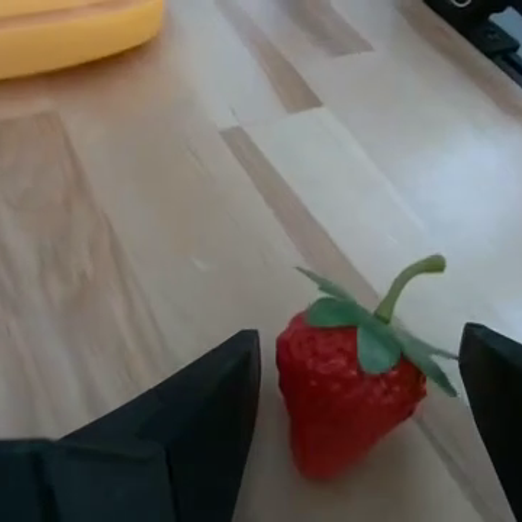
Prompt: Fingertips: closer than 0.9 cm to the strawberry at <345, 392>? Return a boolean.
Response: False

